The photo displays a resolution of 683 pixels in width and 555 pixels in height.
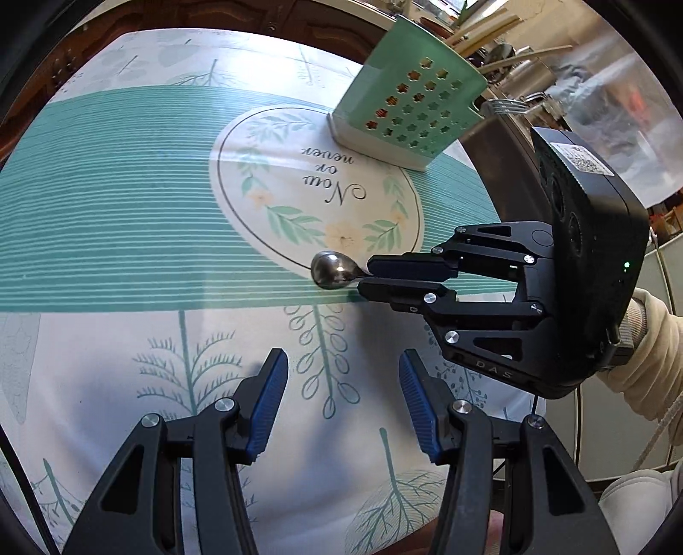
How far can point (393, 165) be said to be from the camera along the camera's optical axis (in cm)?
27.2

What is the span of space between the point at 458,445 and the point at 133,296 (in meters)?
0.168

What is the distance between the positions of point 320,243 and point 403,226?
9.5 centimetres

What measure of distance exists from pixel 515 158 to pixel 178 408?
96.8 centimetres

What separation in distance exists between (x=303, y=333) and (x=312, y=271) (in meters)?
0.044

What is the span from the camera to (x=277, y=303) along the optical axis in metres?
0.159

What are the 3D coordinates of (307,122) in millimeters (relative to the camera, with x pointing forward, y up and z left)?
(232, 174, 33)

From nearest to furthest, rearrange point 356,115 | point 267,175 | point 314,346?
point 314,346 < point 267,175 < point 356,115

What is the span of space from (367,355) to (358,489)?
0.096 m

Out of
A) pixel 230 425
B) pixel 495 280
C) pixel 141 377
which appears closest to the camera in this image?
pixel 230 425

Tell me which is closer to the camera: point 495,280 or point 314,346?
point 314,346

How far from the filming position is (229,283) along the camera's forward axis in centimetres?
14.8

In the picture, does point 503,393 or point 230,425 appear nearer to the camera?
point 230,425

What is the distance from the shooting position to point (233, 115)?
0.191 meters

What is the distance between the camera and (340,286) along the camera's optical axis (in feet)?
0.601

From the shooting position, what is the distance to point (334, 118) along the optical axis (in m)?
0.242

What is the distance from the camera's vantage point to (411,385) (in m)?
0.101

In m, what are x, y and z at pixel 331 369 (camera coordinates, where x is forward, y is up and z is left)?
(0.161, -0.050, 0.005)

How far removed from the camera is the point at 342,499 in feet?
0.429

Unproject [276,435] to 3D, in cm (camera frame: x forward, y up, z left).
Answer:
(13.1, -8.3, 3.6)

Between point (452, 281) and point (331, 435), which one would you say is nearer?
point (331, 435)

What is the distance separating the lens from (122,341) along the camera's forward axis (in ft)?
0.347

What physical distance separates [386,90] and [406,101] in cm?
2.2
